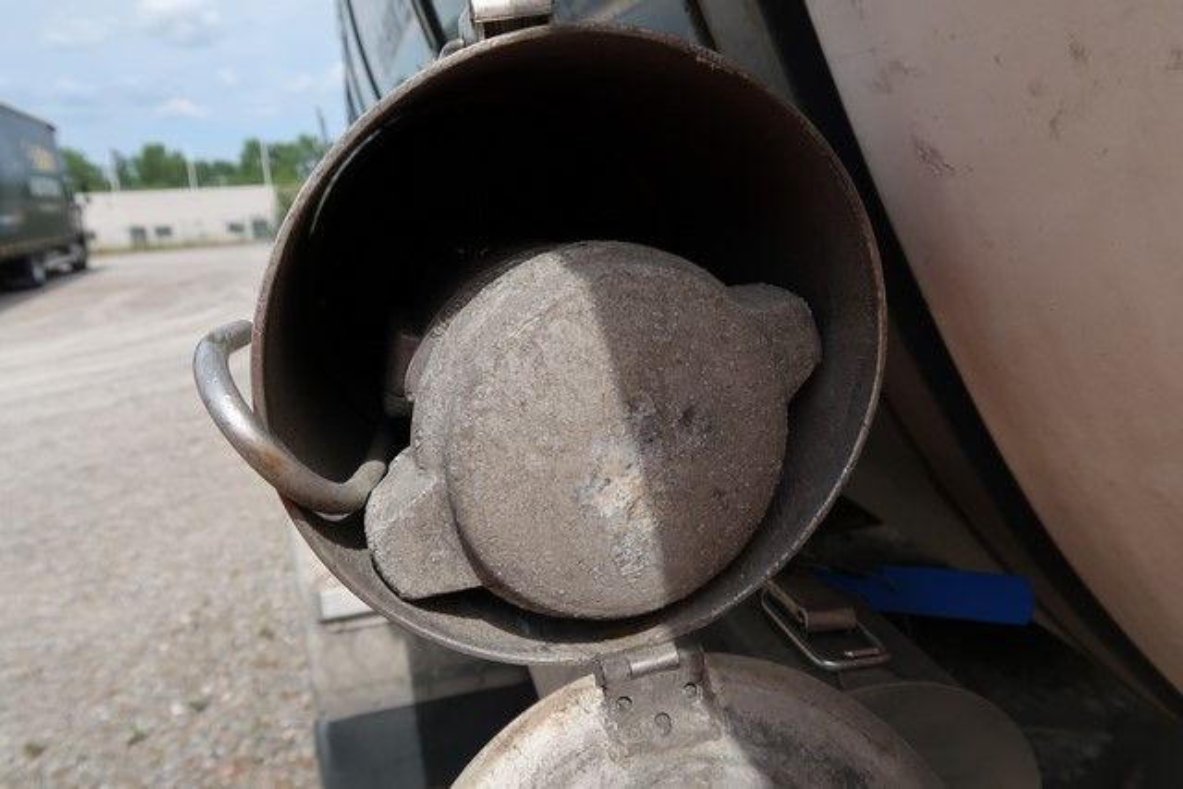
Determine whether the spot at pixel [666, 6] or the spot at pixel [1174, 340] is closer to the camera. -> The spot at pixel [1174, 340], I think.
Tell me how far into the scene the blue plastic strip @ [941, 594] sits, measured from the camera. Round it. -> Maybe 28 inches.
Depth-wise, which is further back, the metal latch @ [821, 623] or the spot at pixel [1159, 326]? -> It would be the metal latch @ [821, 623].
